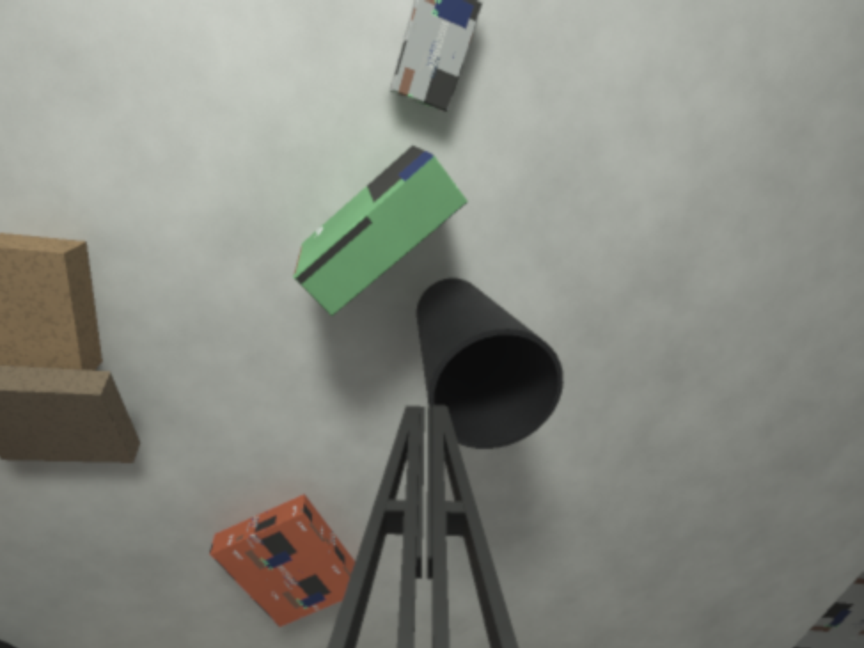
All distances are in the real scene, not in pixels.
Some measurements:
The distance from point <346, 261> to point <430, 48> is 123 mm.
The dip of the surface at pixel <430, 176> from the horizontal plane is 1°.
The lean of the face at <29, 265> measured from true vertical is 90°.
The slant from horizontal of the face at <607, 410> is 0°.
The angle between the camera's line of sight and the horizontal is 64°.
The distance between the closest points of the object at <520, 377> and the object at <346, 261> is 42 mm.
